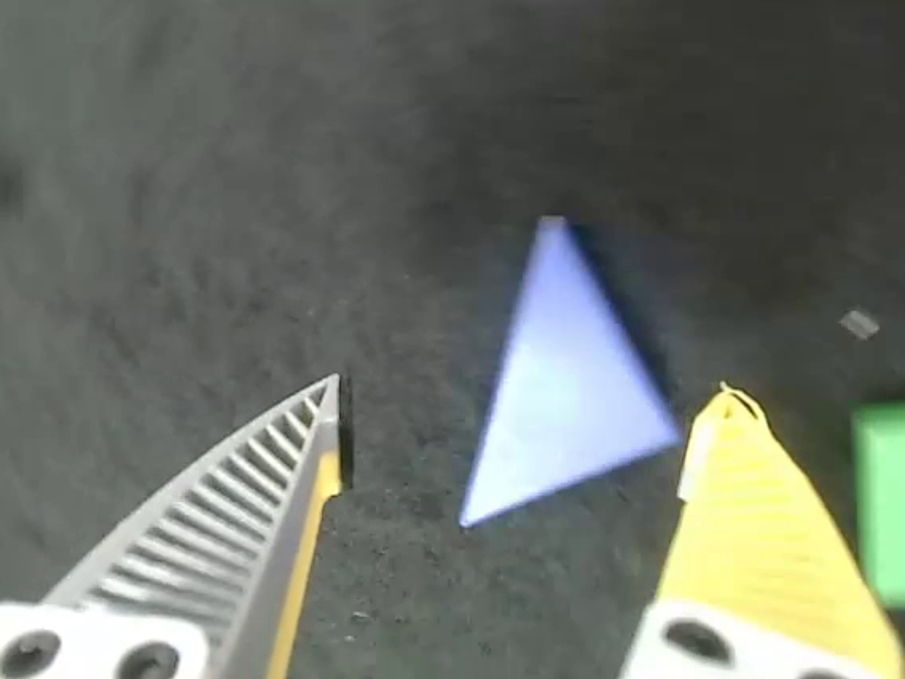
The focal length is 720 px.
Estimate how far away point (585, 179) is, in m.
0.13
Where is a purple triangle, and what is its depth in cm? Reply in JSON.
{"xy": [571, 376], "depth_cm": 14.1}
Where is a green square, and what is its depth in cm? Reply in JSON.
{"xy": [889, 504], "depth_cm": 12.4}
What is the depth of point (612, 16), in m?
0.12
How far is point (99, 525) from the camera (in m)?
0.19
